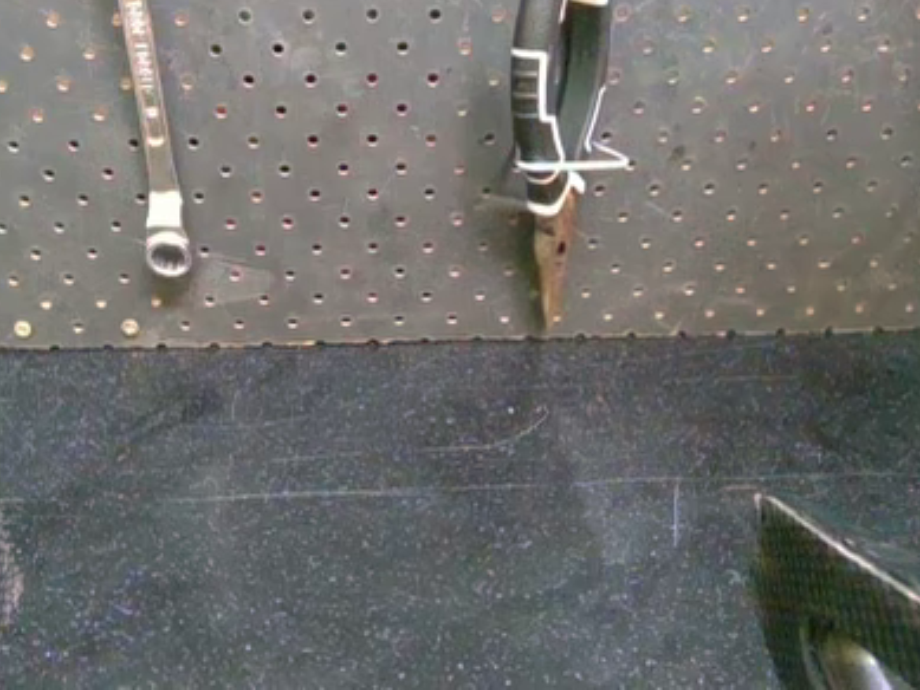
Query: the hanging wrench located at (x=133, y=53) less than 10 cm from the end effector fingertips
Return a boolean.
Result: False
